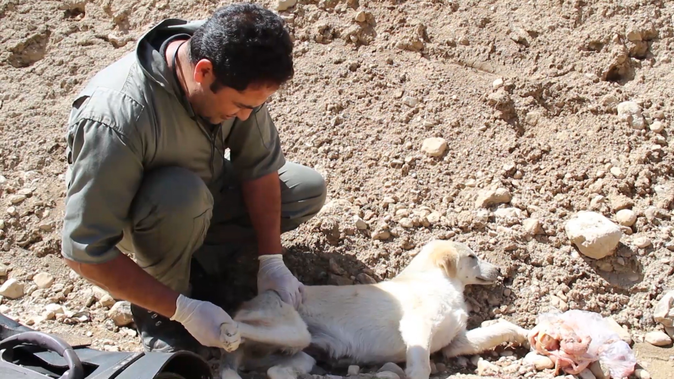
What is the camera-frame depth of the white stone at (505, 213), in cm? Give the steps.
Opposite edges: (493, 212), (520, 212)
Actual size across the line of sight ≈ 18.4 cm
Apparent size = 520 − 493 = 27 px
Focal length ≈ 620 px
Distance = focal length × actual size / apparent size = 620 × 18.4 / 27 = 422.5 cm
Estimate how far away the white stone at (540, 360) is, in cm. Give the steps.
Opposite edges: (525, 355), (553, 367)
Actual size across the line of sight ≈ 16.6 cm
Apparent size = √((553 − 525)² + (367 − 355)²) = 30 px
Distance = focal length × actual size / apparent size = 620 × 16.6 / 30 = 343.1 cm
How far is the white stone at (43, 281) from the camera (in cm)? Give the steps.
Opposite edges: (33, 280), (54, 280)
Actual size across the line of sight ≈ 13.0 cm
Apparent size = 54 − 33 = 21 px
Distance = focal length × actual size / apparent size = 620 × 13.0 / 21 = 383.8 cm
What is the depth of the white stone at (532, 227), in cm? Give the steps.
Opposite edges: (522, 226), (541, 226)
Actual size across the line of sight ≈ 12.7 cm
Apparent size = 541 − 522 = 19 px
Distance = focal length × actual size / apparent size = 620 × 12.7 / 19 = 414.4 cm
